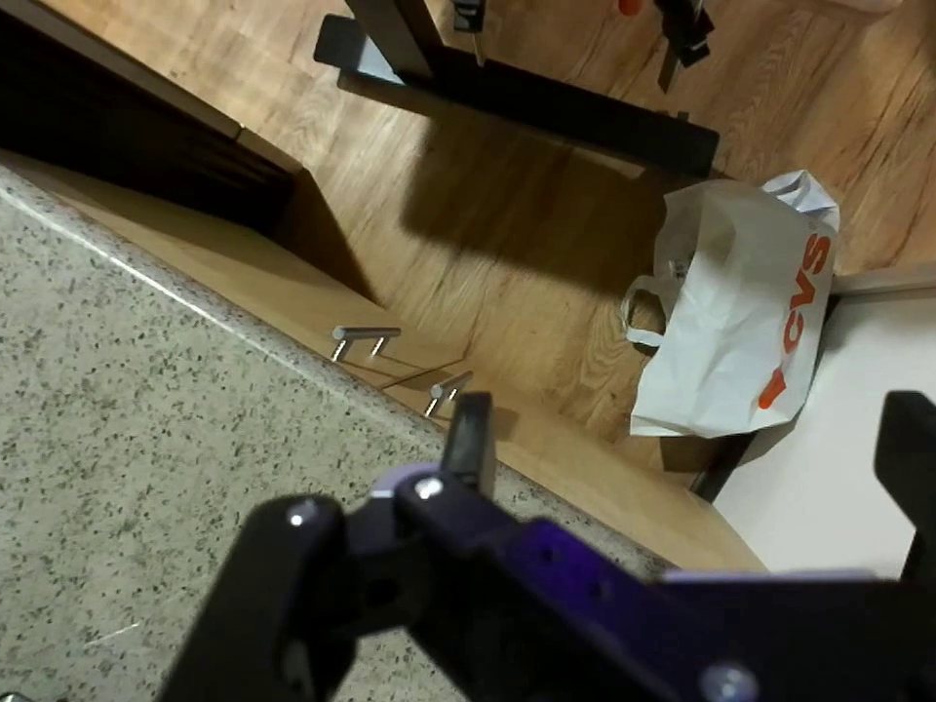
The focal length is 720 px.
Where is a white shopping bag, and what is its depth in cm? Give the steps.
Position in the image: (734, 331)
Edge pixels: (726, 435), (732, 180)
Apparent size = sqrt((732 - 726)^2 + (435 - 180)^2) = 255 px
Physical size ≈ 34.3 cm
Depth = focal length * physical size / apparent size = 720 * 34.3 / 255 = 96.8 cm
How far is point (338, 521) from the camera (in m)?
0.106
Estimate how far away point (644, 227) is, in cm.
120.7
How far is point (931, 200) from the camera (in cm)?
118.5
